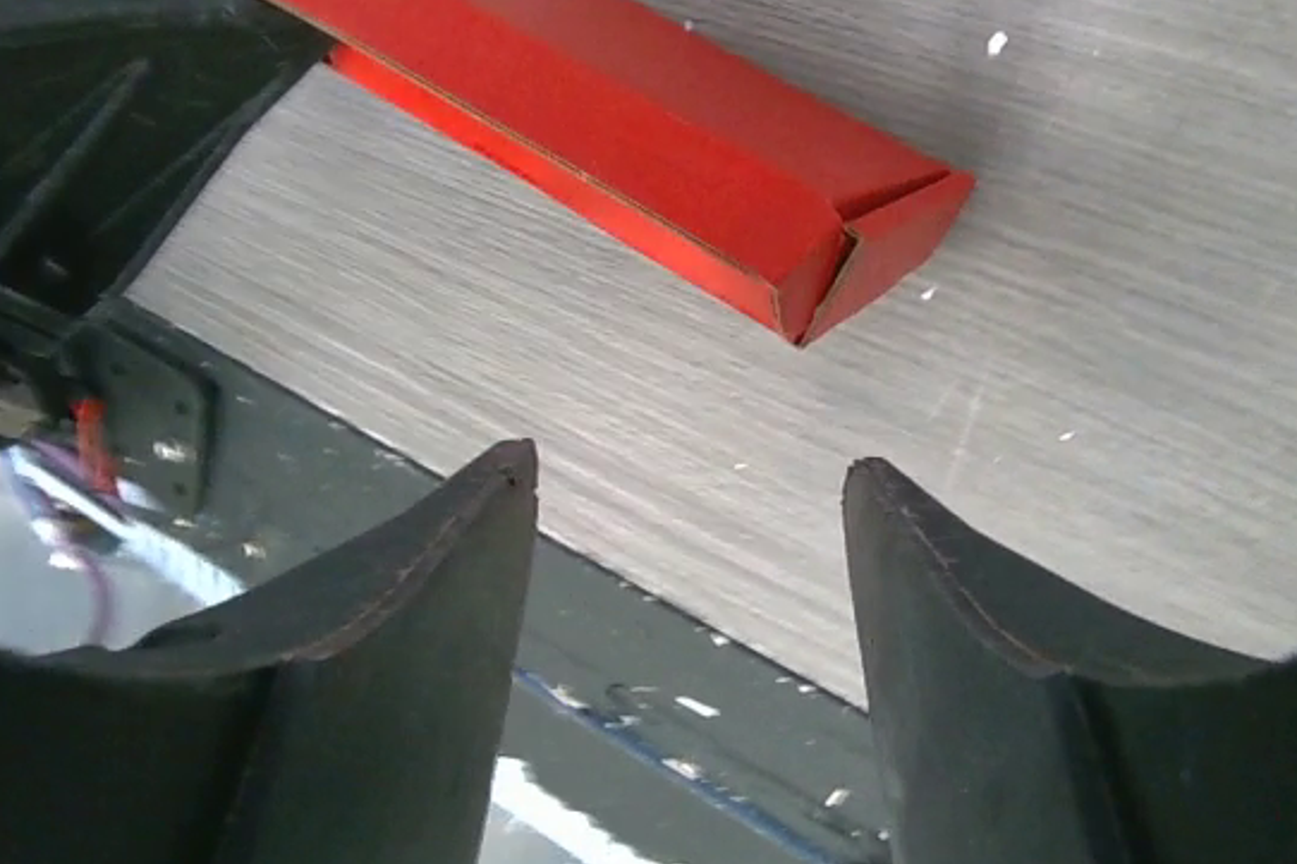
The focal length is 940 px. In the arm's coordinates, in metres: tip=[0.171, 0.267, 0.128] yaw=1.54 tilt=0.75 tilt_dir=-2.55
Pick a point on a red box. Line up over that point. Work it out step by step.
Red box: pixel (752, 187)
Going straight down, the gripper lands at: (899, 324)
Gap right in the image ≈ 0.000 m
Gap up in the image ≈ 0.043 m
Image right, in the arm's axes = (cos(yaw), sin(yaw)) = (cos(1.54), sin(1.54)) = (0.031, 1.000)
Image up, in the arm's axes = (-sin(yaw), cos(yaw)) = (-1.000, 0.031)
Move = gap right · image right + gap up · image up = 0.000 · (0.031, 1.000) + 0.043 · (-1.000, 0.031) = (-0.043, 0.001) m
Target = tip + move = (0.171, 0.267) + (-0.043, 0.001) = (0.128, 0.268) m
Length of the move = √((-0.043)² + 0.001²) = 0.043 m
Already lined up (within 0.02 m)? 0.043 ≥ 0.02, so no
